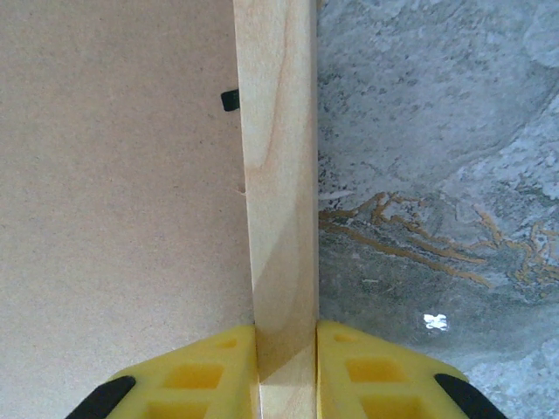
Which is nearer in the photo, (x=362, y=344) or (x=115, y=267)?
(x=362, y=344)

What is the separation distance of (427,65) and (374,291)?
0.191 ft

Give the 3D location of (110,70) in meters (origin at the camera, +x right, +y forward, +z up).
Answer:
(-0.046, 0.091, 0.038)

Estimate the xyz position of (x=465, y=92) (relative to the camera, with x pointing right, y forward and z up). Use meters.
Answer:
(0.042, 0.076, 0.027)

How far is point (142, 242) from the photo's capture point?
4.07 inches

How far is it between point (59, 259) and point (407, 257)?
0.11m

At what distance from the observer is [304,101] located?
73 mm

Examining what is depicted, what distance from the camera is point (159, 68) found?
3.48 inches

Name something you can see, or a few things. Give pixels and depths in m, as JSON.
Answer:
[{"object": "rail", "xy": [275, 175], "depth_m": 0.077}]

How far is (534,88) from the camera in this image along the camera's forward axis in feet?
0.24

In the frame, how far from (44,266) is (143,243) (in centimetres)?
4.0

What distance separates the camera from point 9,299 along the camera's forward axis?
0.12 meters

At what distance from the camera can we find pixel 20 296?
0.12 metres

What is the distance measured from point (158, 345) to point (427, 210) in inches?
3.69

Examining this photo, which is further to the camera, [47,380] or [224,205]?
[47,380]

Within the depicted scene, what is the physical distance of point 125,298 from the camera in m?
0.11

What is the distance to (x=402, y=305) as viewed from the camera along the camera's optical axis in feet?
0.31

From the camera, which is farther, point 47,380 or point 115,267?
point 47,380
